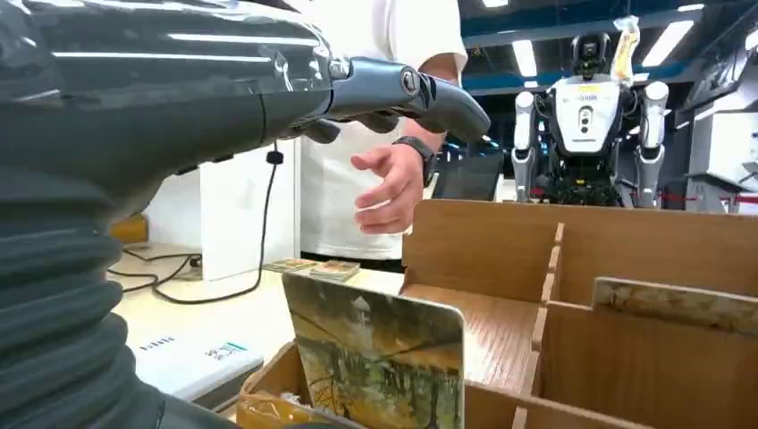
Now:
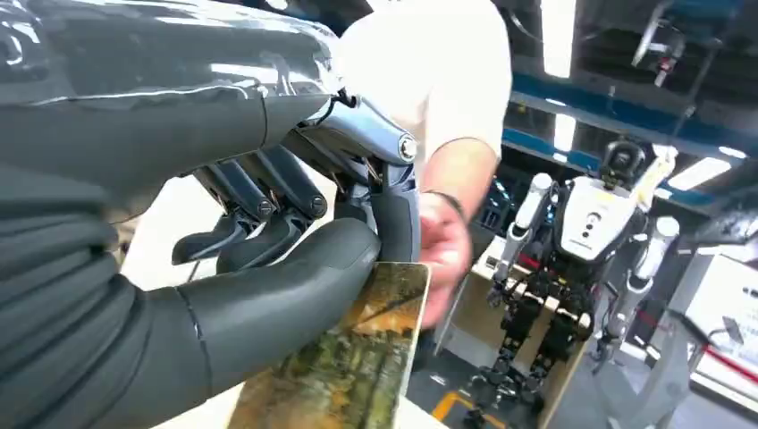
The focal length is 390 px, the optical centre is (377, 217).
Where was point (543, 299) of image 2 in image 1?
[570, 204]
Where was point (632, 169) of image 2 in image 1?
[602, 54]
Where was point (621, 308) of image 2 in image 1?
[644, 184]
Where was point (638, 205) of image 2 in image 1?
[621, 82]
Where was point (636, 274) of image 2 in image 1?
[646, 146]
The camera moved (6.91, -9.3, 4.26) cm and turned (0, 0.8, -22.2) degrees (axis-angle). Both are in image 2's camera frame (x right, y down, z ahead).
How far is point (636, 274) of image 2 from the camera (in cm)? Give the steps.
Match in image 1: (646, 146)
Lens distortion: small
Corrected for the turn = (646, 146) rotated by (0, -0.8, 22.2) degrees = (645, 252)
Disparity in y = 252 - 274 = -22 px
Pixels from centre = 252 - 217 = 35 px
Depth = (focal length * move down - pixels from centre * move ahead) / disparity = (390 * (-9.3) - 35 * 4.26) / (-22) = (-3627 - 149.1) / (-22) = -3776.1 / (-22) = 171.6 cm
